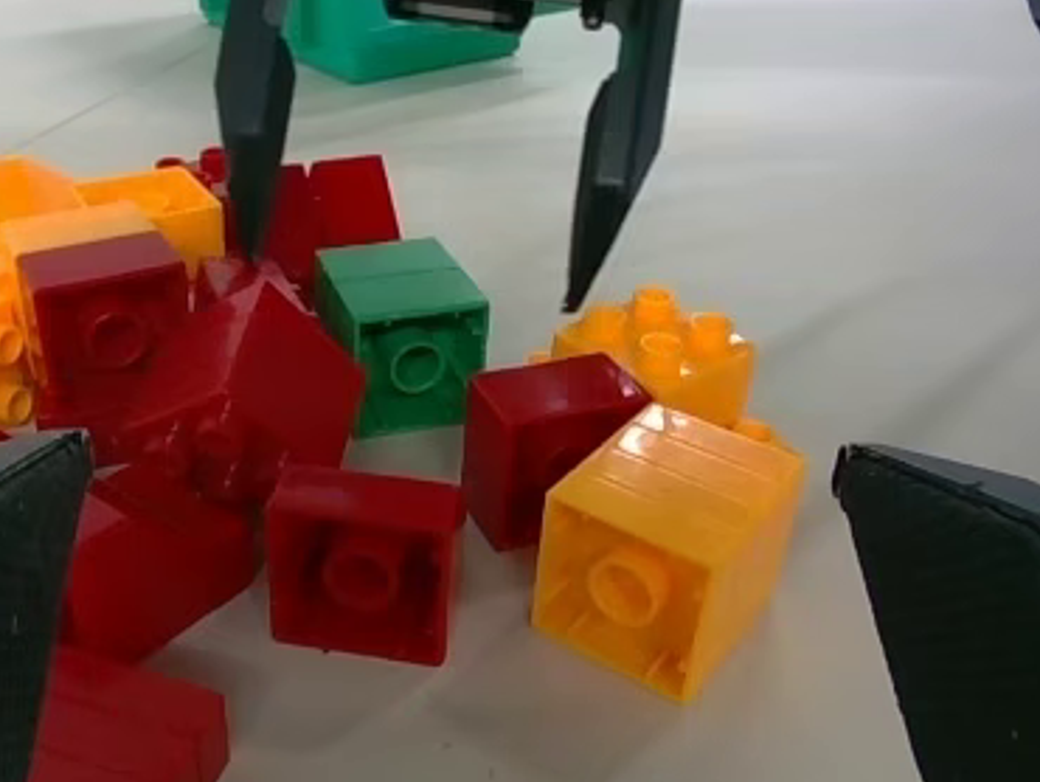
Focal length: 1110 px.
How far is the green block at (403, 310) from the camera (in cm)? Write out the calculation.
Real span ~ 4.1 cm
Endpoints: (394, 242), (421, 429)
Span in pixels = sqrt((421 - 394)**2 + (429 - 242)**2) = 189 px
Depth = focal length * real span / span in pixels = 1110 * 4.1 / 189 = 24.1 cm
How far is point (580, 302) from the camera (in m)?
0.264
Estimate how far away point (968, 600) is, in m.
0.081
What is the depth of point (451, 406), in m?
0.240
